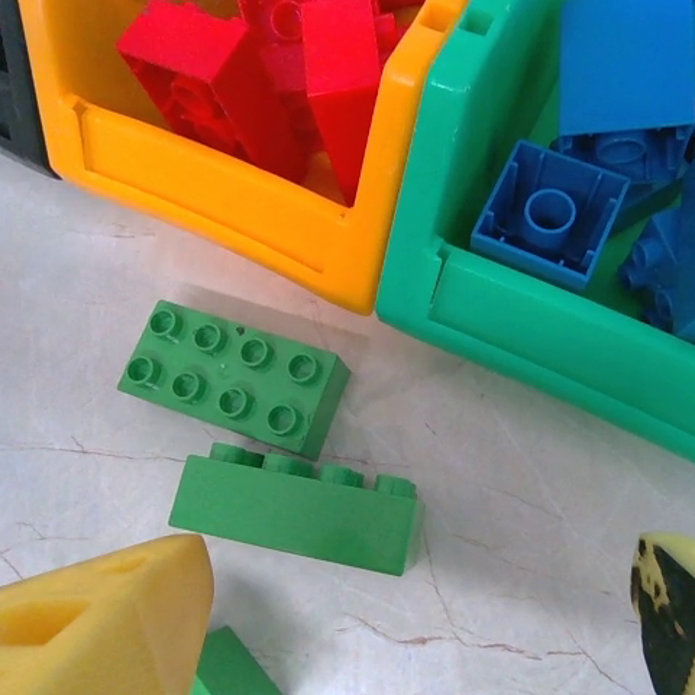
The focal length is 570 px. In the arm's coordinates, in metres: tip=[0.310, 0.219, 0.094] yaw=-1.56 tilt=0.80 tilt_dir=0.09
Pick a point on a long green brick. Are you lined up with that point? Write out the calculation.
Long green brick: at (226, 672)
Spot straight below the gripper: (442, 557)
Gap right in the image ≈ -0.057 m
Gap up in the image ≈ -0.027 m
Image right, in the arm's axes = (cos(yaw), sin(yaw)) = (cos(-1.56), sin(-1.56)) = (0.011, -1.000)
Image up, in the arm's axes = (-sin(yaw), cos(yaw)) = (1.000, 0.011)
Move = gap right * image right + gap up * image up = -0.057 * (0.011, -1.000) + (-0.027) * (1.000, 0.011) = (-0.028, 0.057) m
Goal = tip + move = (0.310, 0.219) + (-0.028, 0.057) = (0.282, 0.276) m
Distance to move = sqrt((-0.028)^2 + 0.057^2) = 0.064 m
Lined up (within 0.02 m)? 0.064 >= 0.02, so no
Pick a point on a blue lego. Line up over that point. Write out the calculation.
Blue lego: at (552, 209)
Spot straight below the gripper: (442, 557)
Gap right in the image ≈ 0.034 m
Gap up in the image ≈ 0.089 m
Image right, in the arm's axes = (cos(yaw), sin(yaw)) = (cos(-1.56), sin(-1.56)) = (0.011, -1.000)
Image up, in the arm's axes = (-sin(yaw), cos(yaw)) = (1.000, 0.011)
Move = gap right * image right + gap up * image up = 0.034 * (0.011, -1.000) + 0.089 * (1.000, 0.011) = (0.089, -0.033) m
Goal = tip + move = (0.310, 0.219) + (0.089, -0.033) = (0.399, 0.186) m
Distance to move = sqrt(0.089^2 + (-0.033)^2) = 0.095 m
Already lined up (within 0.02 m)? 0.095 >= 0.02, so no
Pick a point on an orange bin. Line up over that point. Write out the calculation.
Orange bin: at (110, 144)
Spot straight below the gripper: (442, 557)
Gap right in the image ≈ -0.096 m
Gap up in the image ≈ 0.119 m
Image right, in the arm's axes = (cos(yaw), sin(yaw)) = (cos(-1.56), sin(-1.56)) = (0.011, -1.000)
Image up, in the arm's axes = (-sin(yaw), cos(yaw)) = (1.000, 0.011)
Move = gap right * image right + gap up * image up = -0.096 * (0.011, -1.000) + 0.119 * (1.000, 0.011) = (0.118, 0.097) m
Goal = tip + move = (0.310, 0.219) + (0.118, 0.097) = (0.428, 0.316) m
Distance to move = sqrt(0.118^2 + 0.097^2) = 0.153 m
Already lined up (within 0.02 m)? 0.153 >= 0.02, so no
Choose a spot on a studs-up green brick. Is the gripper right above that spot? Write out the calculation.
Studs-up green brick: at (259, 384)
Spot straight below the gripper: (442, 557)
Gap right in the image ≈ -0.052 m
Gap up in the image ≈ 0.050 m
Image right, in the arm's axes = (cos(yaw), sin(yaw)) = (cos(-1.56), sin(-1.56)) = (0.011, -1.000)
Image up, in the arm's axes = (-sin(yaw), cos(yaw)) = (1.000, 0.011)
Move = gap right * image right + gap up * image up = -0.052 * (0.011, -1.000) + 0.050 * (1.000, 0.011) = (0.049, 0.053) m
Goal = tip + move = (0.310, 0.219) + (0.049, 0.053) = (0.359, 0.272) m
Distance to move = sqrt(0.049^2 + 0.053^2) = 0.072 m
Lined up (within 0.02 m)? 0.072 >= 0.02, so no
